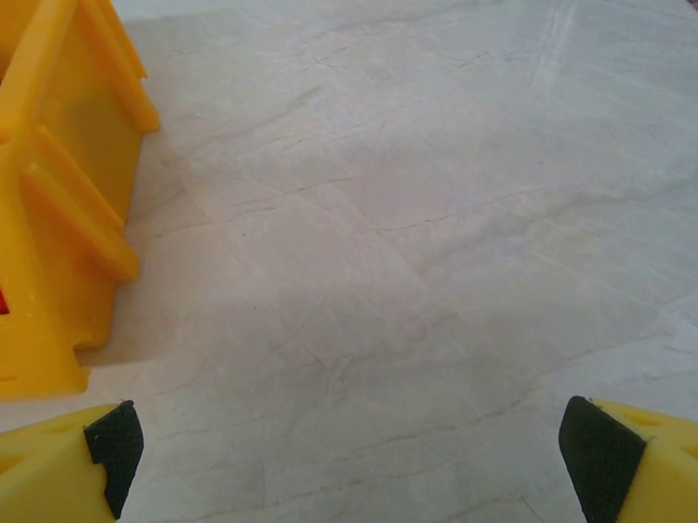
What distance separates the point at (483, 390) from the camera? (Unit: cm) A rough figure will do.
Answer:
About 15 centimeters
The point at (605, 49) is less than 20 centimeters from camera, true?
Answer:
No
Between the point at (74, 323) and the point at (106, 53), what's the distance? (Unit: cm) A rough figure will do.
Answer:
About 11 centimeters
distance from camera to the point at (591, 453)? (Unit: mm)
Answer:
About 83 millimeters
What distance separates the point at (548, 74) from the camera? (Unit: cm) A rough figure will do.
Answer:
About 24 centimeters
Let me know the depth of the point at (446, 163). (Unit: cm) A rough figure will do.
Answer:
About 21 centimeters
